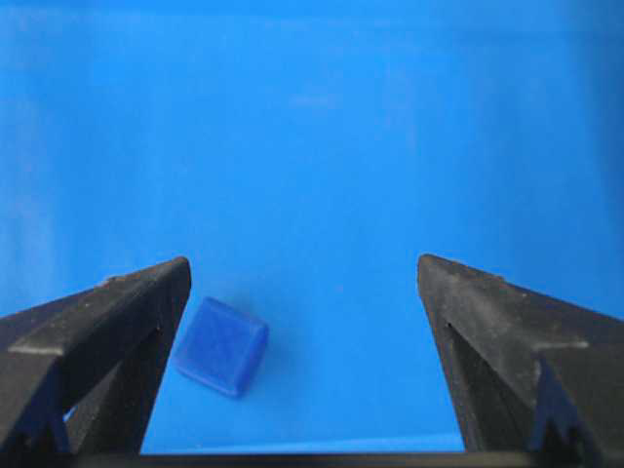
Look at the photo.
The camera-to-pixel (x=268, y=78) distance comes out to 16.3 inches.
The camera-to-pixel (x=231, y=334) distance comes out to 12.6 inches.
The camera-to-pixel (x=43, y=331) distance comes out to 3.8 inches.
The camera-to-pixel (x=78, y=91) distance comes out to 15.7 inches.
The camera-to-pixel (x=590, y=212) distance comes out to 15.9 inches.
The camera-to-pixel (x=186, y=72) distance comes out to 16.2 inches.
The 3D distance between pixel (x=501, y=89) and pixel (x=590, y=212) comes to 3.9 inches.
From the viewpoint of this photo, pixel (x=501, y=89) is 16.7 inches away.
